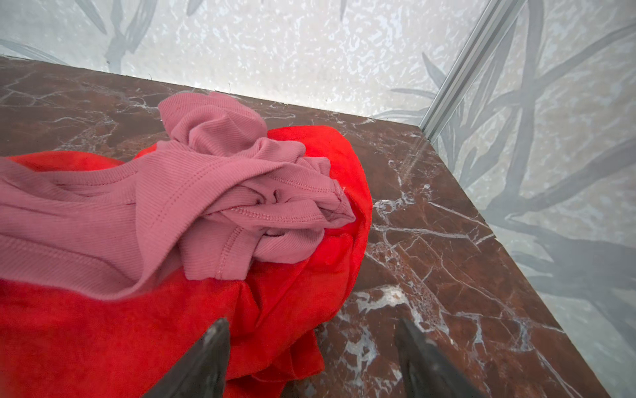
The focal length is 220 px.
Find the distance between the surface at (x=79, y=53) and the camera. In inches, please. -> I'd say 14.4 in.
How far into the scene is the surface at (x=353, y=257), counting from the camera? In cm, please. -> About 20.1 cm.
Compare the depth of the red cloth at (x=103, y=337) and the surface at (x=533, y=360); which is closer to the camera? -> The red cloth at (x=103, y=337) is closer to the camera.
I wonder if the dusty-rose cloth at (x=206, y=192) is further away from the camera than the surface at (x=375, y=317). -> no
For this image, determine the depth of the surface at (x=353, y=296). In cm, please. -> That's 19.9 cm.
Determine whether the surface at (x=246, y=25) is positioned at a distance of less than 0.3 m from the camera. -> no
